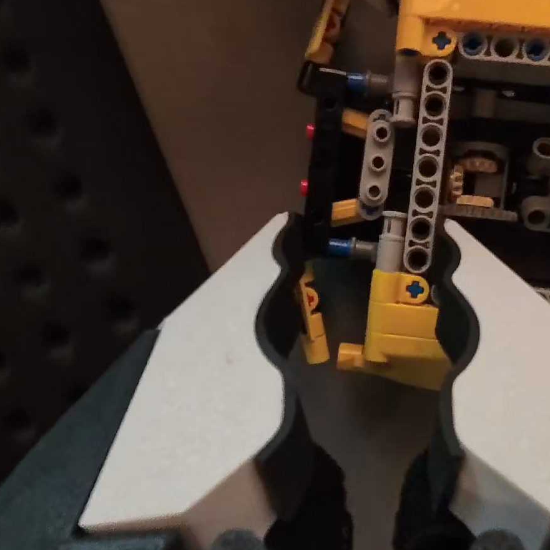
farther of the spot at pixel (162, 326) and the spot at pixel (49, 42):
the spot at pixel (49, 42)
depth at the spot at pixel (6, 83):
18.4 cm
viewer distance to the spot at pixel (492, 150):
13.5 cm
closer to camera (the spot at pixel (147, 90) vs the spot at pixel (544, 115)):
the spot at pixel (544, 115)
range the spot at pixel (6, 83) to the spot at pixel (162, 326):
12.6 cm
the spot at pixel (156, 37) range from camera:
19.0 cm
